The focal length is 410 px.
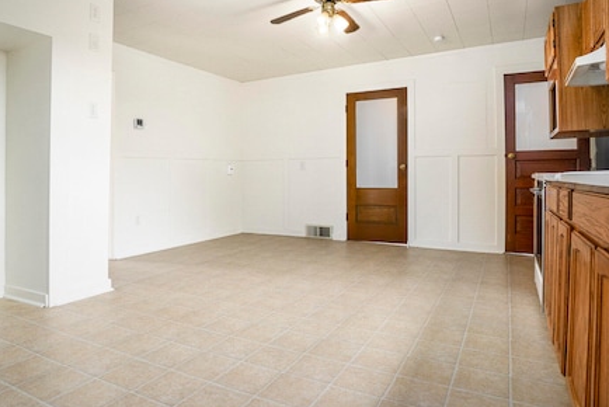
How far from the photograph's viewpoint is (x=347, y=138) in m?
6.04

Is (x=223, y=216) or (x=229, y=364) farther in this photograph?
(x=223, y=216)

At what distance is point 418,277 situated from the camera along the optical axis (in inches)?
160

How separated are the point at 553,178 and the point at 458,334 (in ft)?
3.79

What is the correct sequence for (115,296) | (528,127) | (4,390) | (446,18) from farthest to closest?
(528,127)
(446,18)
(115,296)
(4,390)

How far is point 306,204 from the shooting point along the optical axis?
21.2 ft

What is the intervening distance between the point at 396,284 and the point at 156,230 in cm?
321

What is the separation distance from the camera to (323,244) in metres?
5.84

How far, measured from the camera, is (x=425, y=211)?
18.4ft

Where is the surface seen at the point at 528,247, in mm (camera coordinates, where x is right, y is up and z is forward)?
(2678, -516, 5089)

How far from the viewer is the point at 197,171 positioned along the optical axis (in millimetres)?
5996

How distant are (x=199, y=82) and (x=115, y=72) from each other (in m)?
1.51

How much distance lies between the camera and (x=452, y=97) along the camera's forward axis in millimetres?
5328

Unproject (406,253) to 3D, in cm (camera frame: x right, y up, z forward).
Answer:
(126, -61, 524)

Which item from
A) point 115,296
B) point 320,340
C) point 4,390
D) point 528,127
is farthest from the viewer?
point 528,127

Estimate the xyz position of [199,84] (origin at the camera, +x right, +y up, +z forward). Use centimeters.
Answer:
(-159, 180, 598)

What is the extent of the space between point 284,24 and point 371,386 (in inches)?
140

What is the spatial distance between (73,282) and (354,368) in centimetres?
233

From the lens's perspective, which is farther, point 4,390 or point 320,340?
point 320,340

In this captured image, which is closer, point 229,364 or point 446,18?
point 229,364

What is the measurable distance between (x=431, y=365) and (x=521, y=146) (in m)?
3.77

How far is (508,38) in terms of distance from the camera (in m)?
4.86

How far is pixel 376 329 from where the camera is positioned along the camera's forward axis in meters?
2.72
